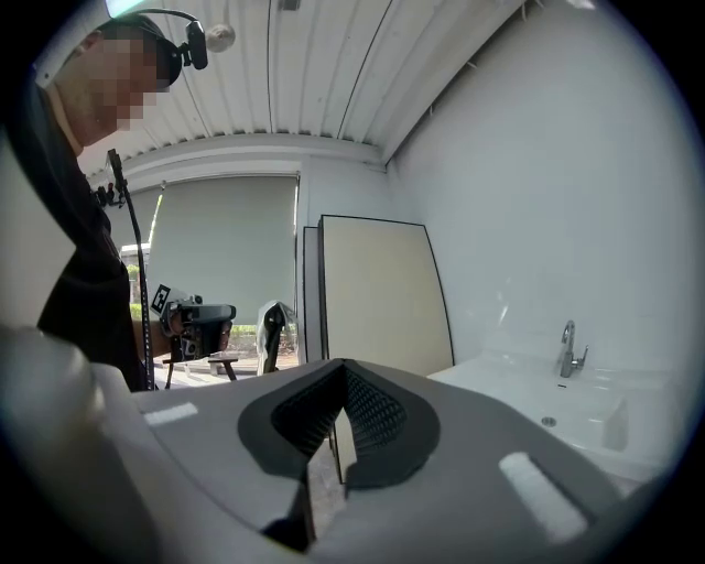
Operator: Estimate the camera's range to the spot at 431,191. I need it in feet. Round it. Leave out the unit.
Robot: 4
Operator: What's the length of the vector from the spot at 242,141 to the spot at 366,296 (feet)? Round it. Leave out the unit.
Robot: 7
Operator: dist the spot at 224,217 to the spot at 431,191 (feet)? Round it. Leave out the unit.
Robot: 7
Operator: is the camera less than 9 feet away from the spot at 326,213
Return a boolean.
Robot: true
